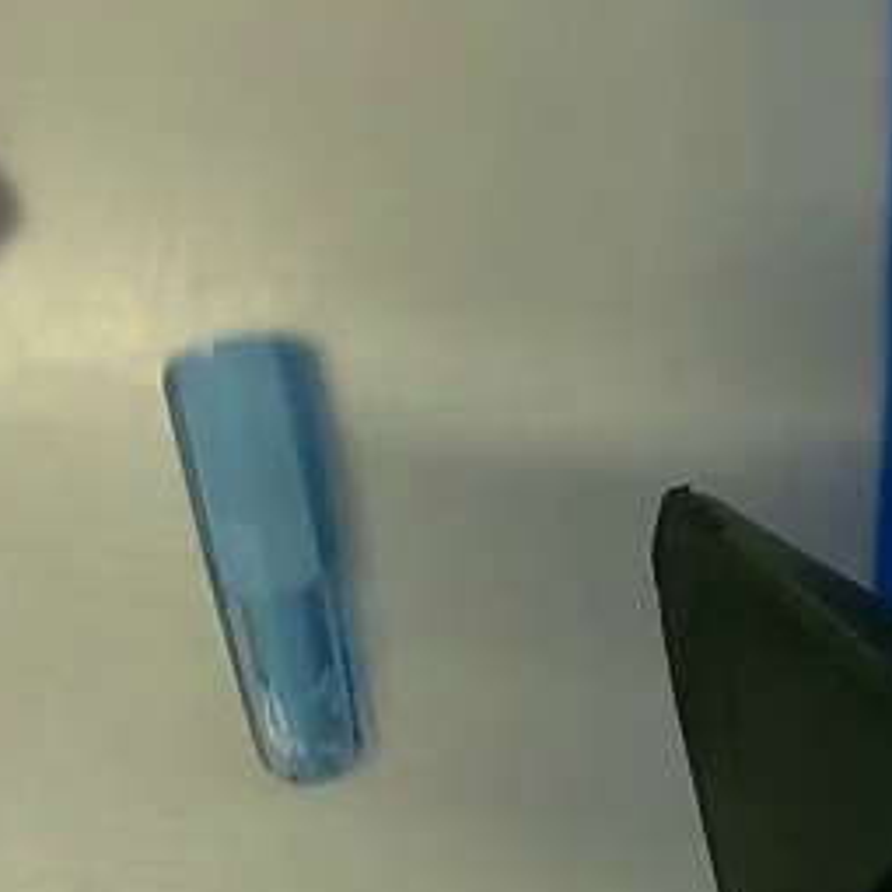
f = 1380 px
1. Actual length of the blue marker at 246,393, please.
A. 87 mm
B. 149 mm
A.
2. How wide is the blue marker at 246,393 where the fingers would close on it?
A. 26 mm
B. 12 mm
A.
